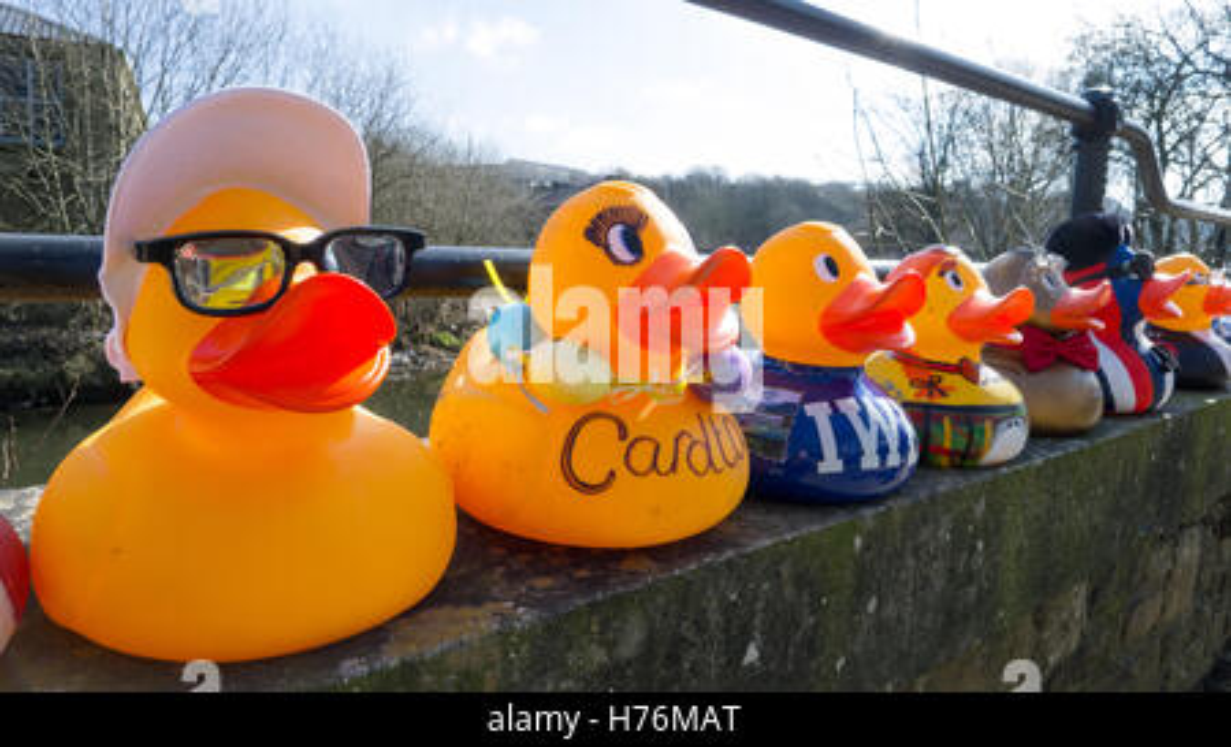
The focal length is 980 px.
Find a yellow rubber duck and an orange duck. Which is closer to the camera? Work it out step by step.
Yellow rubber duck: pixel (239, 414), depth: about 53.4 cm
Orange duck: pixel (956, 365), depth: about 93.3 cm
Compare the depths: 53.4 < 93.3
Answer: yellow rubber duck
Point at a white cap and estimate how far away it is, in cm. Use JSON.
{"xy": [220, 162], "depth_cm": 51.6}
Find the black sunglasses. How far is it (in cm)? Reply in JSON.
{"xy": [274, 264], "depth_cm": 53.5}
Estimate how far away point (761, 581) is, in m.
0.692
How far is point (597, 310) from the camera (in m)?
0.645
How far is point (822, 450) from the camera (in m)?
0.781
